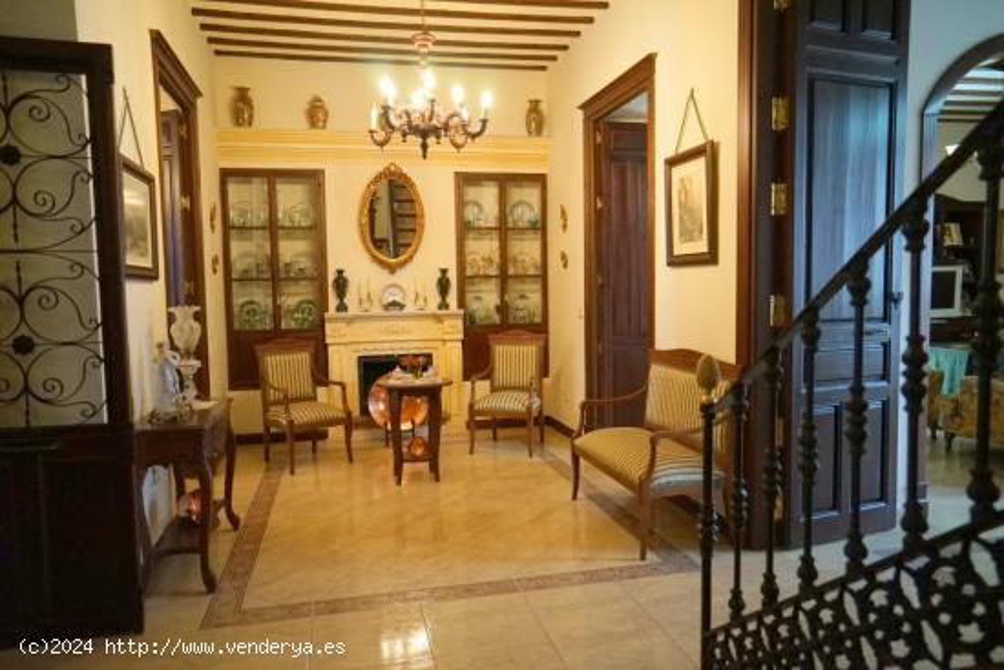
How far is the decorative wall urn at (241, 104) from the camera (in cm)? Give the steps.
Opposite edges: (242, 86), (242, 127)
Real size: about 35.8 cm
Size in pixels = 127 - 86 = 41 px
Focal length: about 660 px
Distance from the camera = focal length * real size / size in pixels = 660 * 35.8 / 41 = 576.3 cm
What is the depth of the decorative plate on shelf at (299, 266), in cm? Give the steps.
Opposite edges: (281, 265), (318, 265)
Real size: about 34.5 cm
Size in pixels = 318 - 281 = 37 px
Distance from the camera = focal length * real size / size in pixels = 660 * 34.5 / 37 = 615.4 cm
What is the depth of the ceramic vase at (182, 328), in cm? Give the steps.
Opposite edges: (184, 304), (187, 357)
Real size: about 27.6 cm
Size in pixels = sqrt((187 - 184)^2 + (357 - 304)^2) = 53 px
Distance from the camera = focal length * real size / size in pixels = 660 * 27.6 / 53 = 343.7 cm
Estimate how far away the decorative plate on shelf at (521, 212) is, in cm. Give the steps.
Opposite edges: (506, 214), (540, 214)
Real size: about 33.2 cm
Size in pixels = 540 - 506 = 34 px
Distance from the camera = focal length * real size / size in pixels = 660 * 33.2 / 34 = 644.5 cm
